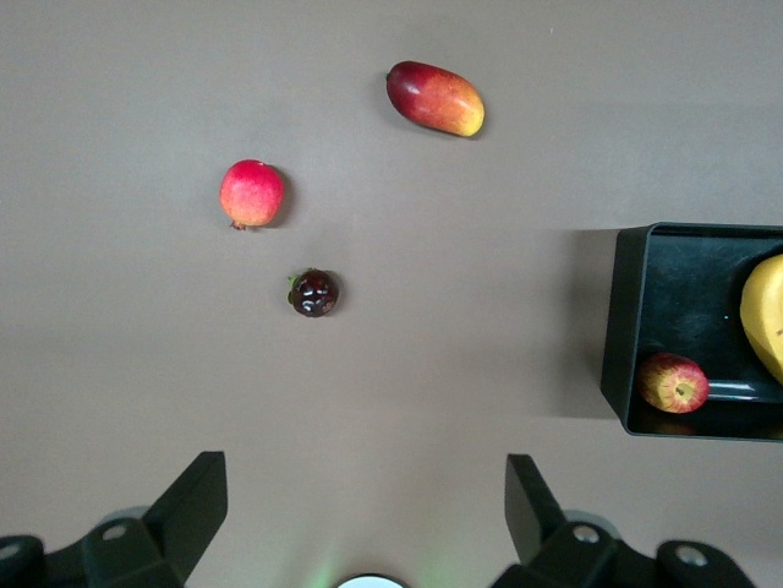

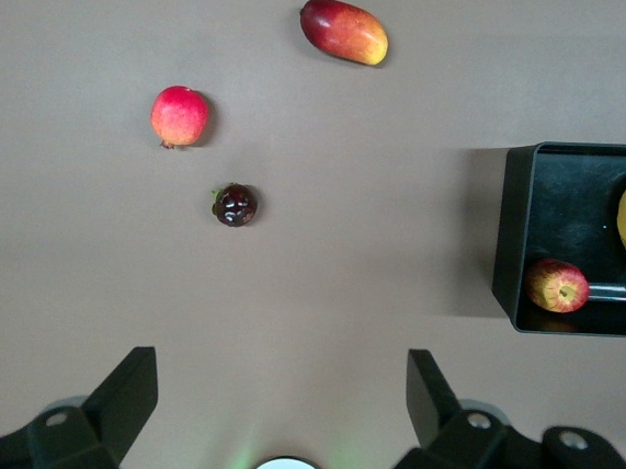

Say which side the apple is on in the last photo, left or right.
right
